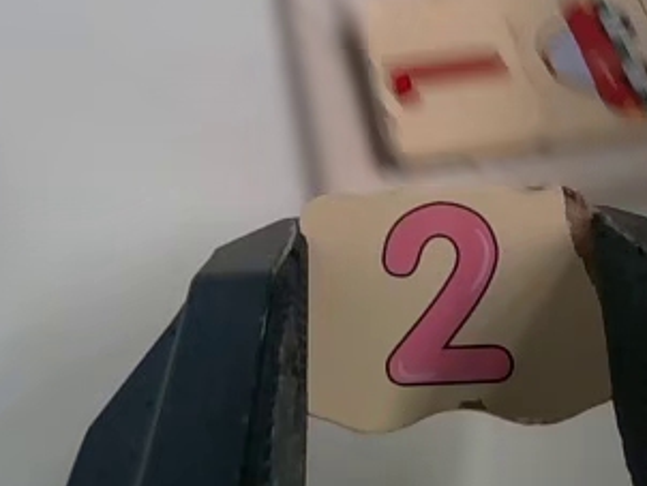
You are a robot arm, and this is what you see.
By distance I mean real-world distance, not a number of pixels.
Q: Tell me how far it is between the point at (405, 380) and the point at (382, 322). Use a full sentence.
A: Going straight from the point at (405, 380) to the point at (382, 322) covers 0.007 metres.
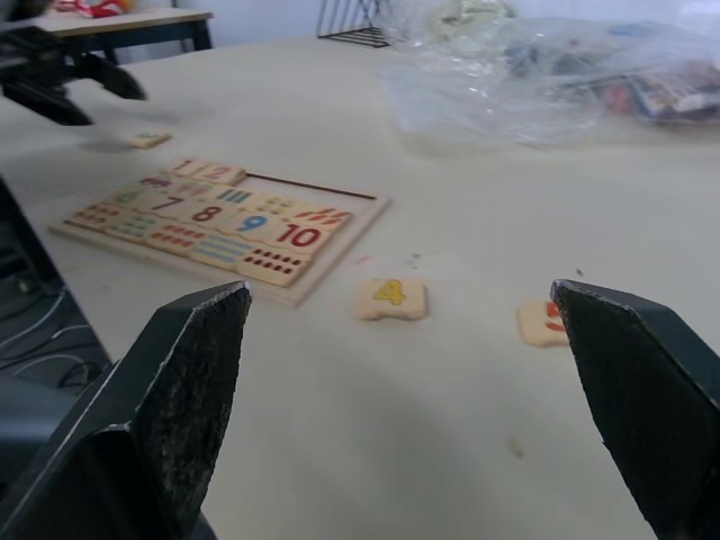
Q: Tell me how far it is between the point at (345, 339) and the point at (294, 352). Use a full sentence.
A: Going straight from the point at (345, 339) to the point at (294, 352) covers 0.024 metres.
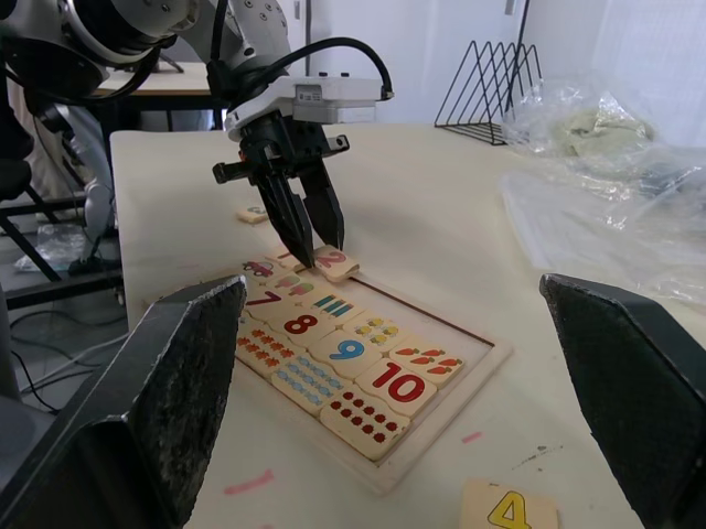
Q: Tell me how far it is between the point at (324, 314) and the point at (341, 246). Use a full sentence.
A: Going straight from the point at (324, 314) to the point at (341, 246) covers 0.095 metres.
